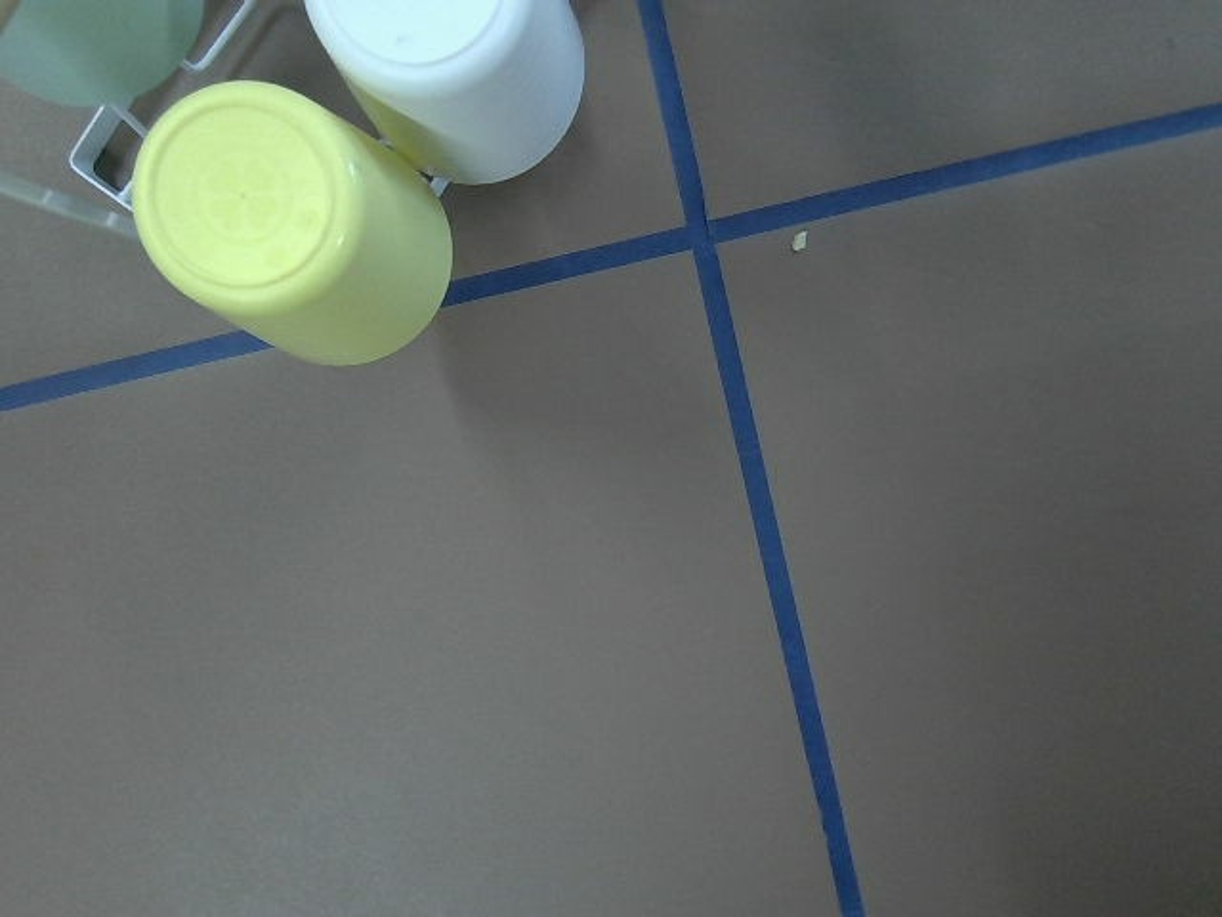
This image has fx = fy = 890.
Input: Need the yellow cup's length.
Output: About 97 millimeters.
Input: The yellow cup: how wide?
Output: About 57 millimeters.
